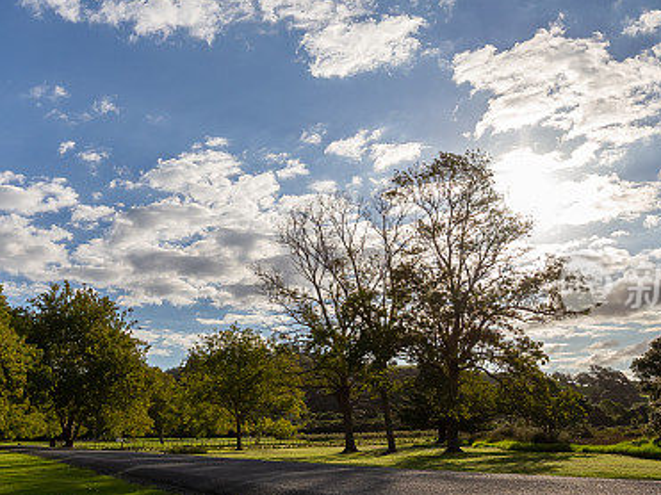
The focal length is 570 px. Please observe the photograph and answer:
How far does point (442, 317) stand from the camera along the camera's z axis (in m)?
29.8

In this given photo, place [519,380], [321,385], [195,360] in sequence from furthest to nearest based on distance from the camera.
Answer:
[195,360], [321,385], [519,380]

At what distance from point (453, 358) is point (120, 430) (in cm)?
4068

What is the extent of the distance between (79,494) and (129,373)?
43.6 m

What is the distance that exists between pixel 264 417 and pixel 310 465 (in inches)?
1181

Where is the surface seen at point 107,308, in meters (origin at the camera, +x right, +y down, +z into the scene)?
(-23.47, 6.55, 56.28)

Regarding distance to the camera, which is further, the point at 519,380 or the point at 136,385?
the point at 136,385

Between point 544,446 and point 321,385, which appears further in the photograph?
point 321,385

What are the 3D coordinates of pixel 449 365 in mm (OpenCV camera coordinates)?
(5506, 5968, 29050)

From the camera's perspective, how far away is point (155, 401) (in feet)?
245

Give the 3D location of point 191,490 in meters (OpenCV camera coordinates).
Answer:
(-3.11, 5.36, 11.87)

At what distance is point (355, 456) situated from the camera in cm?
3085

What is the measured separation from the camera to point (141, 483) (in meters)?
13.5

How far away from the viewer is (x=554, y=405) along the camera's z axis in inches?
1084

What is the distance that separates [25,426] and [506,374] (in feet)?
133

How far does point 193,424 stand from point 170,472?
52266mm

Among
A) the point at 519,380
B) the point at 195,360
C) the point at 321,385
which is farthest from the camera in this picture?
the point at 195,360

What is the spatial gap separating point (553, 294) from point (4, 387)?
130 ft

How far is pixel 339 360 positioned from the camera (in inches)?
1321

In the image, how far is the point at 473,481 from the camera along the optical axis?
12637mm

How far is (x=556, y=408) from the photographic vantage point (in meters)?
27.5

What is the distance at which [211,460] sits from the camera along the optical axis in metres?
22.5
